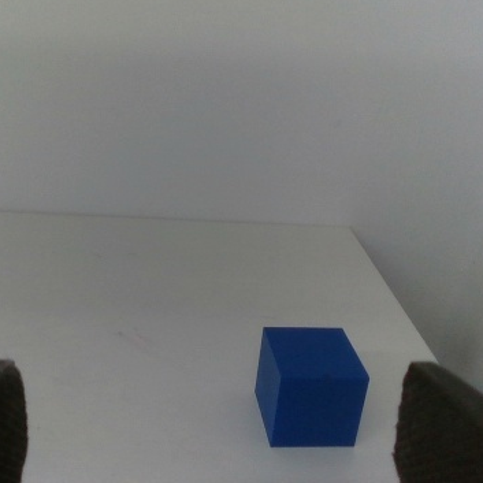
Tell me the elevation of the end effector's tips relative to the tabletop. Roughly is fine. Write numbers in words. Seven inches.
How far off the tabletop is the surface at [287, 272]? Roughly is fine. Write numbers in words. Zero inches.
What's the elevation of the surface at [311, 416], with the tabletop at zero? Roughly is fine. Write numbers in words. One inch.
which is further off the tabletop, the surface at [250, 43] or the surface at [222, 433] The surface at [250, 43].
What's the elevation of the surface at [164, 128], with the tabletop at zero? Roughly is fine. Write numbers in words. Four inches.
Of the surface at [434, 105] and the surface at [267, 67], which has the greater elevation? The surface at [267, 67].
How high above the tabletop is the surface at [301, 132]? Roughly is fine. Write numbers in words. Four inches.
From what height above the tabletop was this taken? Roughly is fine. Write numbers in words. Ten inches.
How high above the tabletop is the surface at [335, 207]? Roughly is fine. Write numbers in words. One inch.
